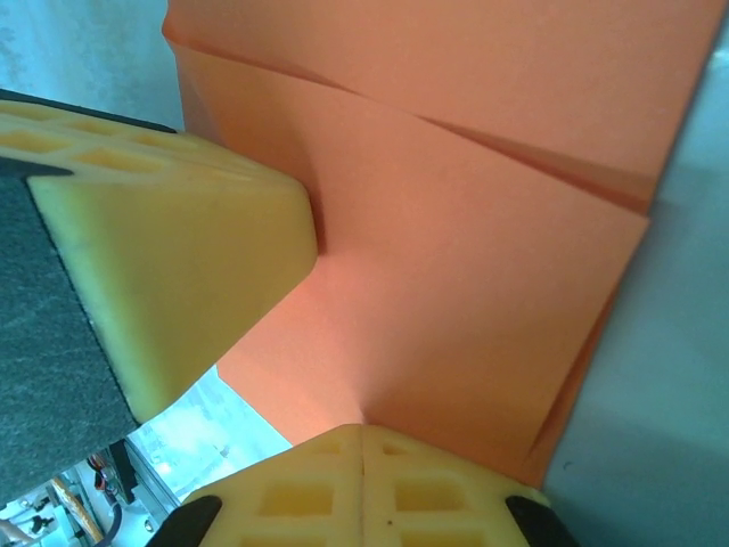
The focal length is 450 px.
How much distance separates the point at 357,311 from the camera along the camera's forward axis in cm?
8.3

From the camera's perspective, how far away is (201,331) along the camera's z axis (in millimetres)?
62

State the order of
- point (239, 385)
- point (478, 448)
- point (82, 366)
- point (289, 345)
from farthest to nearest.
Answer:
point (239, 385) > point (289, 345) > point (478, 448) > point (82, 366)

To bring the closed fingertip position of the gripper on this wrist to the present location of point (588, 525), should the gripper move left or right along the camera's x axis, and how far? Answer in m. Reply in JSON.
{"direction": "right", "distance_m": 0.031}

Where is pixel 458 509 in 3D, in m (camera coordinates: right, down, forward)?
(0.014, 0.034, 0.064)

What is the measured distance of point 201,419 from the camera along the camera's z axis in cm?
17.1

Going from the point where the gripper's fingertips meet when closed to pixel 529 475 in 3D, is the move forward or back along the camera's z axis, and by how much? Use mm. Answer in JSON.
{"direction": "back", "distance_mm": 26}

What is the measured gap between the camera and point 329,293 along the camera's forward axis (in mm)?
87

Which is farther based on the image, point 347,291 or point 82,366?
point 347,291

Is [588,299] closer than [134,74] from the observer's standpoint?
Yes

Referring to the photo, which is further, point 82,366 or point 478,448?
point 478,448

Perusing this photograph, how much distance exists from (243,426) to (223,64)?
106mm

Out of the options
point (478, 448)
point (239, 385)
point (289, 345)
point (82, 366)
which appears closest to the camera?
point (82, 366)

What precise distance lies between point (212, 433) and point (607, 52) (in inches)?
6.59

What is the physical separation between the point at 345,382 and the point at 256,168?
0.152ft

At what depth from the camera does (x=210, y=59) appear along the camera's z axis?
0.089 m

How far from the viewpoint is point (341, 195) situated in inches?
3.00

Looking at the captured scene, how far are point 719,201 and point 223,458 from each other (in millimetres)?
169

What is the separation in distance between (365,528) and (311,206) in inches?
2.08

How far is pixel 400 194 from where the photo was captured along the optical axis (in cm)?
6.7

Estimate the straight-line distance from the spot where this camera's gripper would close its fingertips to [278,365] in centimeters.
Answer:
3.2

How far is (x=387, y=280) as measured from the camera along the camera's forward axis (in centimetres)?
7.5

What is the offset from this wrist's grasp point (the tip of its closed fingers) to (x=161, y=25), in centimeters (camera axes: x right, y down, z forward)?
(-4.6, -9.1, 0.5)

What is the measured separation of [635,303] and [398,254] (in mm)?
34

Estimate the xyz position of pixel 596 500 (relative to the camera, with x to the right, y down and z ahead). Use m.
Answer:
(0.032, 0.030, 0.061)

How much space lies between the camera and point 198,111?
0.099 m

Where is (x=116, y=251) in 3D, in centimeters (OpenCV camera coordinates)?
(-2.8, -0.3, 5.1)
